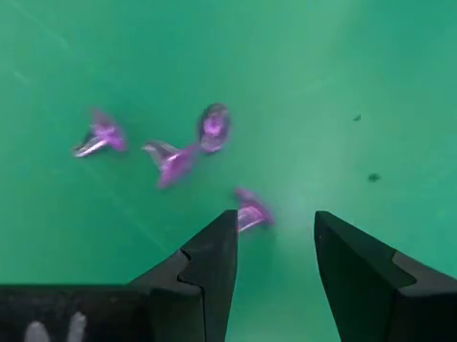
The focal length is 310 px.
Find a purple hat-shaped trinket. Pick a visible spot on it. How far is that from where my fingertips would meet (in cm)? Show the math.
Where the fingertips would meet: at (277, 223), depth ≈ 10.9 cm
Purple hat-shaped trinket: at (214, 121), depth ≈ 15.1 cm
Ahead = object depth - fingertip depth = 15.1 - 10.9 = 4.2 cm
Right of the fingertips ≈ -2.6 cm
Down from the fingertips ≈ -4.2 cm
Total distance = √(ahead² + right² + down²) = √(4.2² + (-2.6)² + (-4.2)²) = 6.5 cm
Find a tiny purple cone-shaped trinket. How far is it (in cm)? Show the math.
Location: (105, 134)
Opposite edges: (88, 134), (122, 150)
Apparent span = √((122 - 88)² + (150 - 134)²) = 38 px
Actual span ≈ 1.7 cm
Depth = focal length × actual span / apparent span = 310 × 1.7 / 38 = 13.9 cm
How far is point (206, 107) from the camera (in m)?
0.152
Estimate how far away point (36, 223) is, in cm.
13.4
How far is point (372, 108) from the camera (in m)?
0.163
